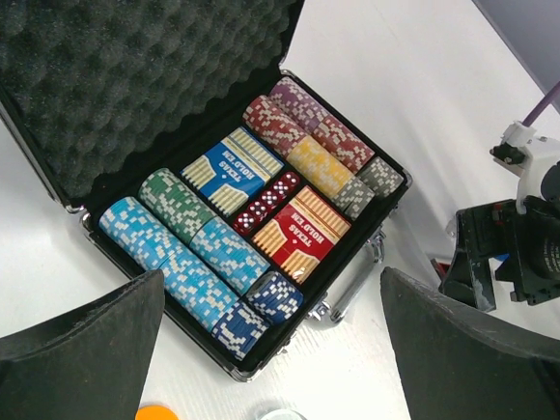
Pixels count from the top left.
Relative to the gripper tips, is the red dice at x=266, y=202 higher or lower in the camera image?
Higher.
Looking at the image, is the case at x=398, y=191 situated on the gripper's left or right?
Right.
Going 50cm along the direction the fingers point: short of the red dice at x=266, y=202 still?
No.
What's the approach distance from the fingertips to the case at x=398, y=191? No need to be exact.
22cm.
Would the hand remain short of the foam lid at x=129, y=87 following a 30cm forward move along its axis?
No.
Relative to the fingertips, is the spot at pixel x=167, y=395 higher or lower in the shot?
Lower.
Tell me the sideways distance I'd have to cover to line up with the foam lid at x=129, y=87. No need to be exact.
Left 11cm.
